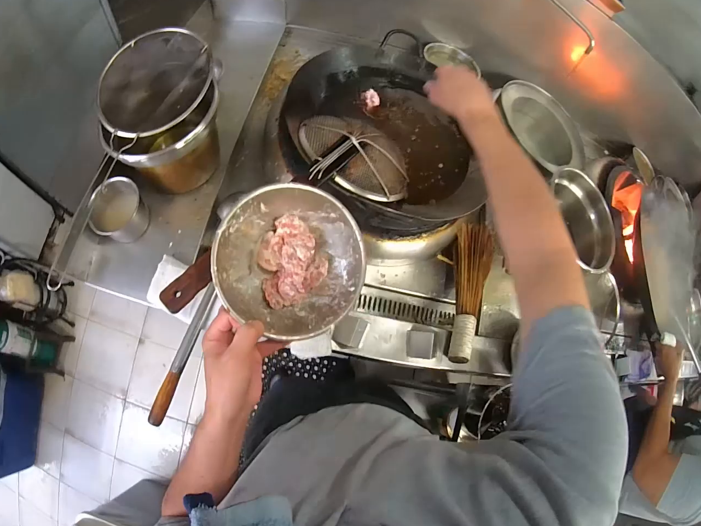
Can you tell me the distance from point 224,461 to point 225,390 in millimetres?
102

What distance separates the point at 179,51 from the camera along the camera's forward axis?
19.27 inches

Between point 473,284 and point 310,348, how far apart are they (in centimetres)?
35.5

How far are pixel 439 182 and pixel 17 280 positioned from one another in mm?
1342

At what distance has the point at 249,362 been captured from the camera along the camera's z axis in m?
0.323

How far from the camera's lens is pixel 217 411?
30.2cm

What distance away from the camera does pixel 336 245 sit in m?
0.421

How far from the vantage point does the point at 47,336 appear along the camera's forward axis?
0.990m

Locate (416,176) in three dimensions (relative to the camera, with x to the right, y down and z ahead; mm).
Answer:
(132, -164, 625)

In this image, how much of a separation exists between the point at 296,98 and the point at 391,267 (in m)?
0.406

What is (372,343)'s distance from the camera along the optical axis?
62.5 cm

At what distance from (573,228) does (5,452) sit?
1964mm

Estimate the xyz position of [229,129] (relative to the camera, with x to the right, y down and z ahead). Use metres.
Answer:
(-0.267, -0.305, 0.686)

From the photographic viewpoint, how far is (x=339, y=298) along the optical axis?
1.333ft

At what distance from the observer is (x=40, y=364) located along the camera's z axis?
0.936m

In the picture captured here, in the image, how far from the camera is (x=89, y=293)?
3.755 ft

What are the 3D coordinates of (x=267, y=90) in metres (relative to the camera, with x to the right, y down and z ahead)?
(-0.205, -0.460, 0.788)
